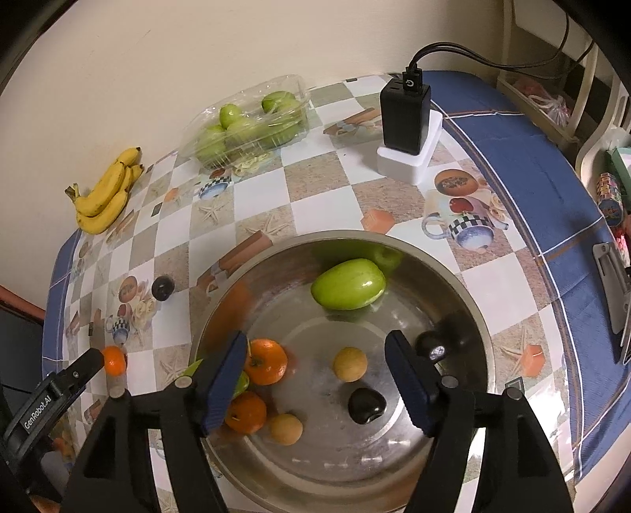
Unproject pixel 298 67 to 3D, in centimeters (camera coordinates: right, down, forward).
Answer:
(-2.7, -34.6, 30.2)

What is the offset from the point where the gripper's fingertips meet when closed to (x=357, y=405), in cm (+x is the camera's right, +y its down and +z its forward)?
(2.8, 5.6, 1.9)

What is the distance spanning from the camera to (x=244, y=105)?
0.309 metres

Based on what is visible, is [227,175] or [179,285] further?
[227,175]

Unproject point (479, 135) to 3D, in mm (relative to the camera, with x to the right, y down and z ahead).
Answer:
(220, -180, 228)

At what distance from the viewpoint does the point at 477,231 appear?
0.189 metres

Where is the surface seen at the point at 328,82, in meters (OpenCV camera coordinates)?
(0.025, -0.335, 0.333)

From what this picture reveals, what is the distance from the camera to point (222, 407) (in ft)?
0.239

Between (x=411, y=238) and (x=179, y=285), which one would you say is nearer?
(x=411, y=238)

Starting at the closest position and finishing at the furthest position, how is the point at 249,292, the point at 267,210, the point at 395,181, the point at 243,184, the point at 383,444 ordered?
the point at 383,444 < the point at 249,292 < the point at 395,181 < the point at 267,210 < the point at 243,184

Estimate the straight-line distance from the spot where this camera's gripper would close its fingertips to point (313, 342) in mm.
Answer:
66

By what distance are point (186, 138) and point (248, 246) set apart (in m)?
0.216

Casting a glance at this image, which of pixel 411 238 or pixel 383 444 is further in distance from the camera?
pixel 411 238

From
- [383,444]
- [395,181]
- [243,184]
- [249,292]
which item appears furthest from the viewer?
[243,184]

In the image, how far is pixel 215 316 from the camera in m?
0.190

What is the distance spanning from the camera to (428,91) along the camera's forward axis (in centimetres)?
14.8

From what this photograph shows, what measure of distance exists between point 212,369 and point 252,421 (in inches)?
4.32

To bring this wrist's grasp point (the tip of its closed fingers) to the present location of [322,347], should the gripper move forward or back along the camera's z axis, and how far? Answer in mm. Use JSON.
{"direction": "forward", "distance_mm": 59}

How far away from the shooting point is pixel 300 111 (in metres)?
0.249

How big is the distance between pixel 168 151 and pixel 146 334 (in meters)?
0.364

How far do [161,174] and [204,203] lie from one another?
0.184m

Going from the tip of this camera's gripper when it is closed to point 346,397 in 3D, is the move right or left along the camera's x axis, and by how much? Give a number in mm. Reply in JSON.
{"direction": "right", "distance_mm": 24}

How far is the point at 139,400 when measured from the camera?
0.060 m

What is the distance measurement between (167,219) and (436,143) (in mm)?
367

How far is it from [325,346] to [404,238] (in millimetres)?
115

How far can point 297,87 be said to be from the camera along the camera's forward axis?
0.950 ft

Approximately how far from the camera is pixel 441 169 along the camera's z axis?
22.3 centimetres
